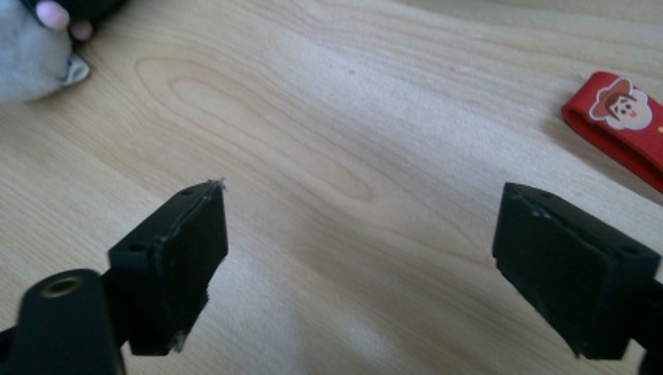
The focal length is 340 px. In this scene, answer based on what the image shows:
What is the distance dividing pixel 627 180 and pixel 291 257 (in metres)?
0.125

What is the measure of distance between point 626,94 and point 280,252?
5.15 inches

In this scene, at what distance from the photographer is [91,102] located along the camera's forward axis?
15.7cm

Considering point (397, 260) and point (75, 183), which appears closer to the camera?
point (397, 260)

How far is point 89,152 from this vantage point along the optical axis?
152 mm

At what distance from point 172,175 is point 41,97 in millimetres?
82

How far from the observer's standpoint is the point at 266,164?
0.457 feet

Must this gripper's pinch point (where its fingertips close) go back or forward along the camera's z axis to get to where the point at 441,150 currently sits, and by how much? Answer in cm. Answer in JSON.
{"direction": "forward", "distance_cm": 1.8}

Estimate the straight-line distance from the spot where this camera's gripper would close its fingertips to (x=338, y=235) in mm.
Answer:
22

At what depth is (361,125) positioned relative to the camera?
0.137 m

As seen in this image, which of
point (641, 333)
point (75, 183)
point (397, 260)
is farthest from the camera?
point (75, 183)

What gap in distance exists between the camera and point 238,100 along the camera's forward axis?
146 millimetres

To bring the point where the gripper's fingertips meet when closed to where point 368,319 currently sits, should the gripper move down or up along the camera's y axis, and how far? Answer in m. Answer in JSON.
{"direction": "down", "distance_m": 0.041}

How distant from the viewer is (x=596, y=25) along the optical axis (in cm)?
13.1

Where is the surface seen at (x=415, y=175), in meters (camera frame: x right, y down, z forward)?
(0.032, -0.004, 0.130)

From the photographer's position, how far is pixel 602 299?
0.203ft

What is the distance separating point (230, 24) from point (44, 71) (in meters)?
0.080

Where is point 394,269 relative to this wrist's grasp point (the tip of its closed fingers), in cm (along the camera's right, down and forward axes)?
(1.5, 2.4, 1.2)

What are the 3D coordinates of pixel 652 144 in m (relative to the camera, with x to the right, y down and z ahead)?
(0.104, -0.014, 0.109)

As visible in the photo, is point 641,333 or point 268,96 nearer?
point 641,333

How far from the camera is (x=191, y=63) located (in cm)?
15.3

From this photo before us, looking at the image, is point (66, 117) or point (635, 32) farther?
point (66, 117)

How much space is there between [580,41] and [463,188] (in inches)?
2.93

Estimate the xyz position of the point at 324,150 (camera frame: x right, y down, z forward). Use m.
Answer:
(-0.003, -0.015, 0.137)

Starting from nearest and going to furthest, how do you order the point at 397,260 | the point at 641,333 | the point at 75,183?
the point at 641,333 < the point at 397,260 < the point at 75,183

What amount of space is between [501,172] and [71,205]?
0.179 meters

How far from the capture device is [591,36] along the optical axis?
0.131 m
